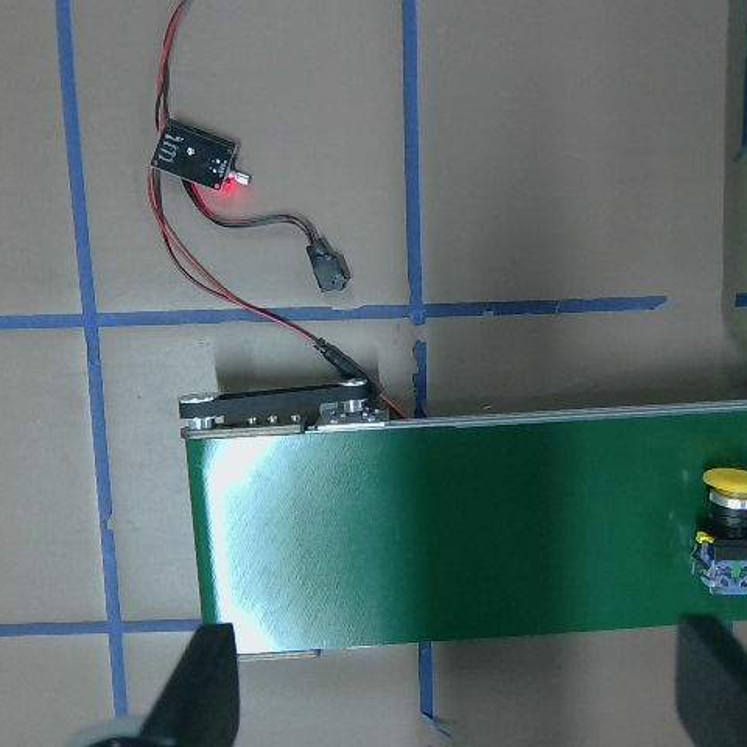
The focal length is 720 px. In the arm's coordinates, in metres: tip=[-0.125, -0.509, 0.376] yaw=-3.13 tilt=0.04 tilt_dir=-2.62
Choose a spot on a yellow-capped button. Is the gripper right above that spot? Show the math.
Yellow-capped button: pixel (724, 478)
Where the gripper would land: (399, 405)
Error right in the image ≈ 0.208 m
Error up in the image ≈ -0.044 m
Image right, in the arm's axes = (cos(yaw), sin(yaw)) = (cos(-3.13), sin(-3.13)) = (-1.000, -0.012)
Image up, in the arm's axes = (-sin(yaw), cos(yaw)) = (0.012, -1.000)
Move = error right × image right + error up × image up = 0.208 × (-1.000, -0.012) + (-0.044) × (0.012, -1.000) = (-0.209, 0.042) m
Target = tip + move = (-0.125, -0.509) + (-0.209, 0.042) = (-0.334, -0.467) m
Length of the move = √((-0.209)² + 0.042²) = 0.213 m
Lined up (within 0.02 m)? 0.213 ≥ 0.02, so no
